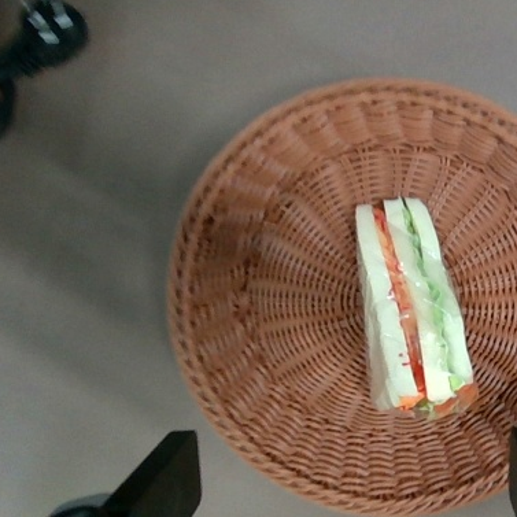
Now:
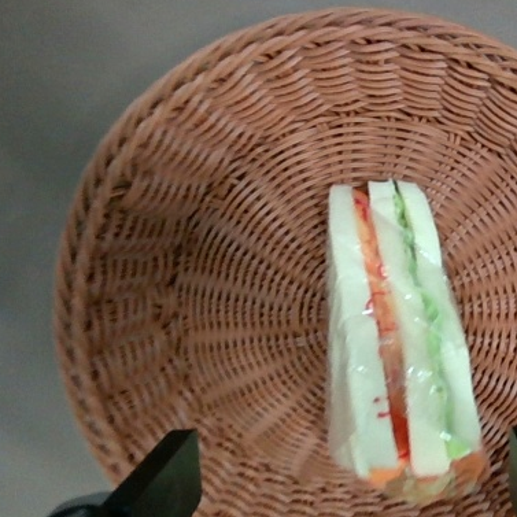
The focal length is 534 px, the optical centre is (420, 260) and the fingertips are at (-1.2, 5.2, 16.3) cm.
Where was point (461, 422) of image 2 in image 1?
[458, 365]
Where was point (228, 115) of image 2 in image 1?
[276, 162]
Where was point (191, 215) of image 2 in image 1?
[254, 236]
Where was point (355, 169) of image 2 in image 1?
[373, 191]
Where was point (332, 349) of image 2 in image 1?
[367, 326]
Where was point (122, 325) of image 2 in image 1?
[214, 321]
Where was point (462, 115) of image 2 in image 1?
[449, 144]
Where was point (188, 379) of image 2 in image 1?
[262, 358]
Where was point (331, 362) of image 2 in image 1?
[367, 336]
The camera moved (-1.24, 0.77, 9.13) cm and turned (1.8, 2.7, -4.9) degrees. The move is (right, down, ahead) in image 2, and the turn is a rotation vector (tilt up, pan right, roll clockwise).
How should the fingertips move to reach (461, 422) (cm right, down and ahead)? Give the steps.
Match in image 1: (458, 365)
Lens distortion: small
Without the rotation = (458, 365) rotated by (-1.8, -2.7, 4.9) degrees = (423, 384)
Disparity in x = 423 - 461 = -38 px
Pixels from centre = 423 - 420 = 3 px
Depth = (focal length * move right - pixels from centre * move ahead) / disparity = (534 * (-1.24) - 3 * 9.13) / (-38) = (-662.16 - 27.39) / (-38) = -689.55 / (-38) = 18.1 cm
Right of the camera = (x - centre x) * depth / focal length = (461 - 420) * 18.1 / 534 = 1.4 cm
Down from the camera = (y - centre y) * depth / focal length = (422 - 260) * 18.1 / 534 = 5.5 cm
From the fingertips = (right, down, depth) - fingertips = (1.4, 5.5, 18.1) - (-1.2, 5.2, 16.3) = (2.6, 0.3, 1.8) cm
Would the fingertips close on that exact spot? no
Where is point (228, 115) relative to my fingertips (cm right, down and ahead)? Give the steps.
Match in image 1: (276, 162)
Lens distortion: small
Without the rotation = (276, 162) rotated by (-1.8, -2.7, 4.9) degrees = (258, 165)
Disparity in y = 165 - 115 = 50 px
Pixels from centre = 165 - 260 = -95 px
Depth = (focal length * move down - pixels from centre * move ahead) / disparity = (534 * 0.77 - (-95) * 9.13) / 50 = (411.18 - (-867.35)) / 50 = 1278.53 / 50 = 25.6 cm
Right of the camera = (x - centre x) * depth / focal length = (228 - 420) * 25.6 / 534 = -9.2 cm
Down from the camera = (y - centre y) * depth / focal length = (115 - 260) * 25.6 / 534 = -7.0 cm
From the fingertips = (right, down, depth) - fingertips = (-9.2, -7.0, 25.6) - (-1.2, 5.2, 16.3) = (-8.0, -12.2, 9.3) cm
Would the fingertips close on that exact spot? no
